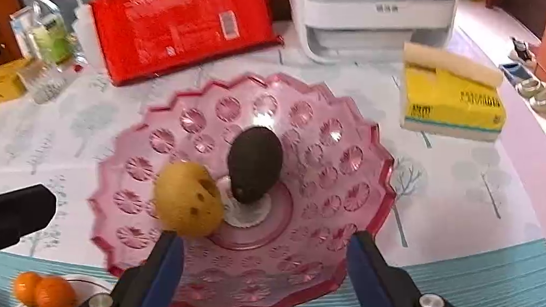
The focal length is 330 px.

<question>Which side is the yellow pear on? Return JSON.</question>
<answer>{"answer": "left"}</answer>
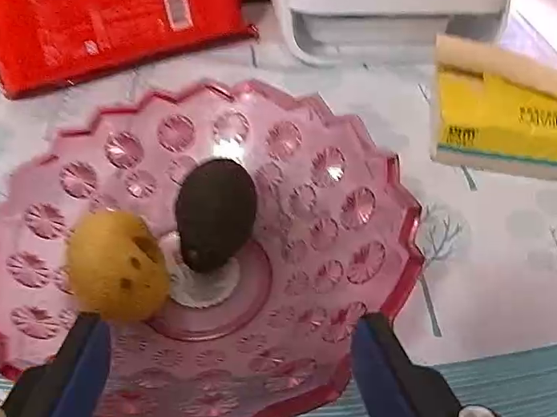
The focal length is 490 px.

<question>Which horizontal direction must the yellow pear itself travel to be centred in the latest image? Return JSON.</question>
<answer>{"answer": "right"}</answer>
